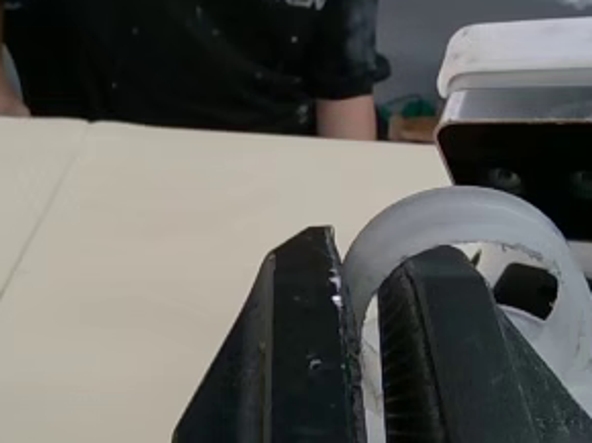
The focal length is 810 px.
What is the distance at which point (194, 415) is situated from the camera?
0.236ft

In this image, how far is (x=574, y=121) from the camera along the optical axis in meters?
0.16

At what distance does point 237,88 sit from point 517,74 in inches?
34.11

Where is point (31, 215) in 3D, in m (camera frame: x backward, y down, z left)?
(-0.552, -0.004, 0.183)

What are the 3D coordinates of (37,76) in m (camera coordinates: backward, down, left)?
(-1.028, -0.188, 0.334)

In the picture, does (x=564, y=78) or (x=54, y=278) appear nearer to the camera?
(x=564, y=78)

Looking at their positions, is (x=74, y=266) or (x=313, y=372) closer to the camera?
(x=313, y=372)

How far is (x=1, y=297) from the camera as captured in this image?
0.47 m

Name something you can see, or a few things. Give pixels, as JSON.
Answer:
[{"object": "clear plunger ring", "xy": [460, 219]}]

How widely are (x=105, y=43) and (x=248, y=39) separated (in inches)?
6.96

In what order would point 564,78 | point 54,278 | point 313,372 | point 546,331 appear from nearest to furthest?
point 313,372 → point 546,331 → point 564,78 → point 54,278

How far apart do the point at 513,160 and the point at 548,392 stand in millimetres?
108

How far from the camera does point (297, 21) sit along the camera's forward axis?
993 mm

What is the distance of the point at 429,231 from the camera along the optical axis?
0.09m

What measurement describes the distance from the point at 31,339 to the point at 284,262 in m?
0.39

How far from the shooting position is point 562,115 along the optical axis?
160mm

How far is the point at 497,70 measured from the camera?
0.17m

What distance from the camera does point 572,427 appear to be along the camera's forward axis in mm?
68
